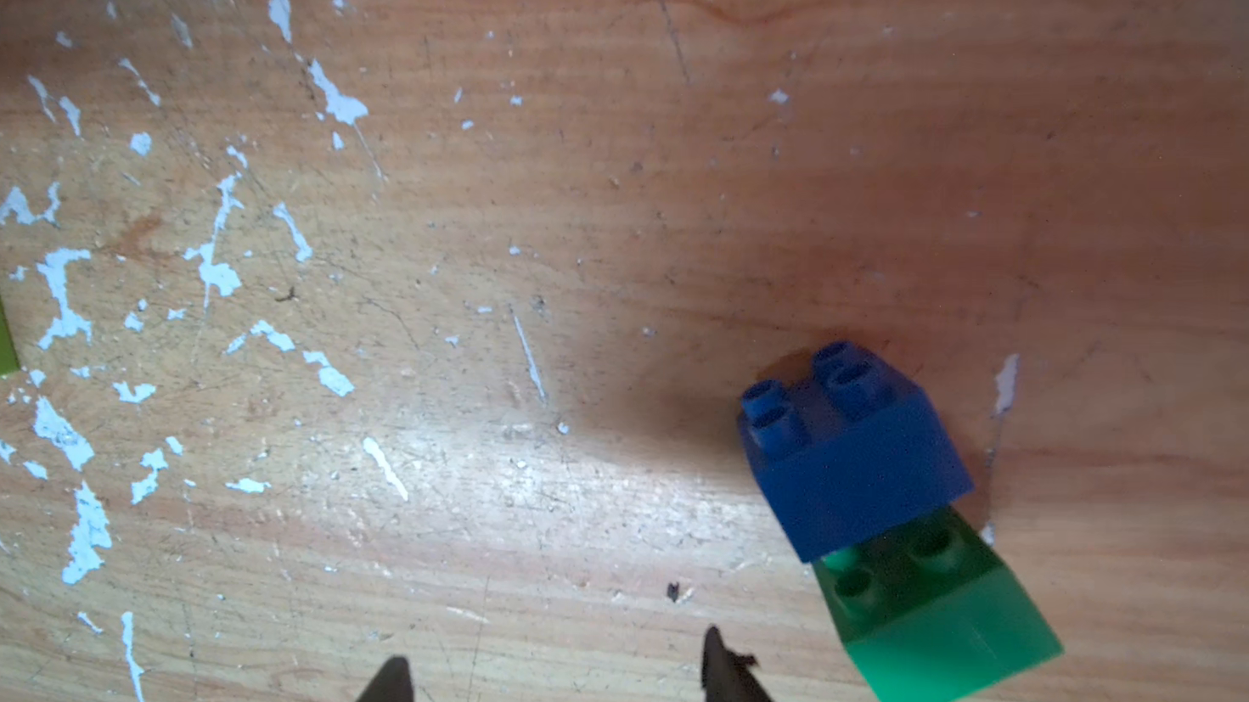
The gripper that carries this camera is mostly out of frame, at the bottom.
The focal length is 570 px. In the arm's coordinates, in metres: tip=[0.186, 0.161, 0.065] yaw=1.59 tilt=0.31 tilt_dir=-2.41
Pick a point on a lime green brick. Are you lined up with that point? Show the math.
Lime green brick: pixel (937, 619)
Spot straight below the gripper: (608, 518)
Offset right in the picture ≈ 0.065 m
Offset up in the picture ≈ 0.004 m
Picture right, in the arm's axes = (cos(yaw), sin(yaw)) = (cos(1.59), sin(1.59)) = (-0.019, 1.000)
Picture up, in the arm's axes = (-sin(yaw), cos(yaw)) = (-1.000, -0.019)
Move = offset right × picture right + offset up × picture up = 0.065 × (-0.019, 1.000) + 0.004 × (-1.000, -0.019) = (-0.005, 0.065) m
Target = tip + move = (0.186, 0.161) + (-0.005, 0.065) = (0.181, 0.226) m
Distance to move = √((-0.005)² + 0.065²) = 0.065 m
Lined up (within 0.02 m)? 0.065 ≥ 0.02, so no
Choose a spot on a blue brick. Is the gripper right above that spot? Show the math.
Blue brick: pixel (852, 456)
Spot straight below the gripper: (608, 518)
Offset right in the picture ≈ 0.047 m
Offset up in the picture ≈ 0.033 m
Picture right, in the arm's axes = (cos(yaw), sin(yaw)) = (cos(1.59), sin(1.59)) = (-0.019, 1.000)
Picture up, in the arm's axes = (-sin(yaw), cos(yaw)) = (-1.000, -0.019)
Move = offset right × picture right + offset up × picture up = 0.047 × (-0.019, 1.000) + 0.033 × (-1.000, -0.019) = (-0.034, 0.046) m
Target = tip + move = (0.186, 0.161) + (-0.034, 0.046) = (0.152, 0.207) m
Distance to move = √((-0.034)² + 0.046²) = 0.057 m
Lined up (within 0.02 m)? 0.057 ≥ 0.02, so no
